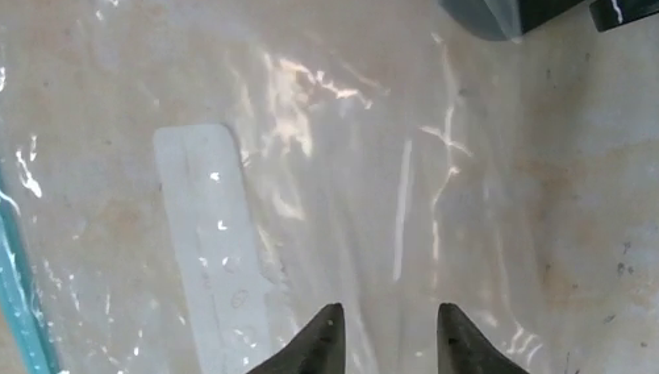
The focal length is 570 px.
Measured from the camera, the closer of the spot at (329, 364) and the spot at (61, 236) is the spot at (329, 364).
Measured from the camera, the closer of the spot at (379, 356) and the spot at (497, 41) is the spot at (497, 41).
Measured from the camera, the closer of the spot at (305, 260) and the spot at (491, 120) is the spot at (491, 120).
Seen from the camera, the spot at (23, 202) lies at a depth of 0.279 m.
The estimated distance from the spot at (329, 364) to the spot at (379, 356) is 0.115 m.
